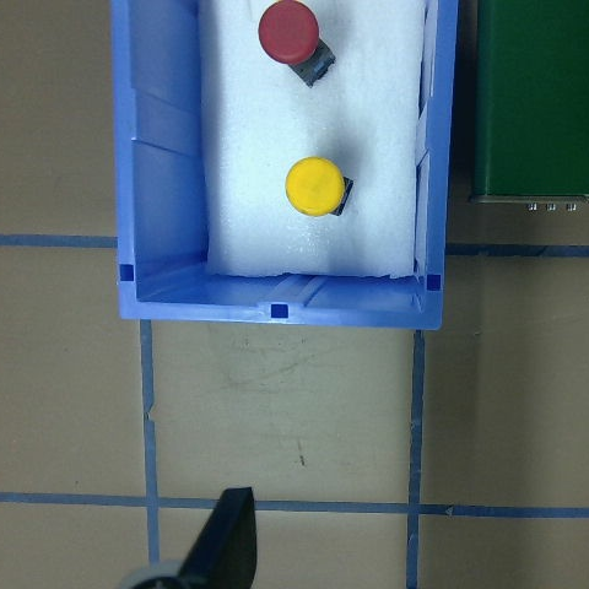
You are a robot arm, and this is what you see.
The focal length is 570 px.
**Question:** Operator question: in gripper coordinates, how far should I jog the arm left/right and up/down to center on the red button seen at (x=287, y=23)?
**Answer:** To center the red button seen at (x=287, y=23) on the tool axis, the gripper moves 7.2 centimetres left and 20.5 centimetres up.

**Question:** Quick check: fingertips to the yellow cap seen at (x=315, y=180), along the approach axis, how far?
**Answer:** That'd be 22.3 centimetres.

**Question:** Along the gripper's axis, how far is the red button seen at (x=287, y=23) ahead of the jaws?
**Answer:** Approx. 22.1 centimetres.

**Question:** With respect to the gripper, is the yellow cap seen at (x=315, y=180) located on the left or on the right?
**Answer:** Left.

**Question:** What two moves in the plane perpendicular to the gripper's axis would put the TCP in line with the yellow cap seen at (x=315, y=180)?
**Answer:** The gripper should go 5.6 centimetres left and 10.8 centimetres up.

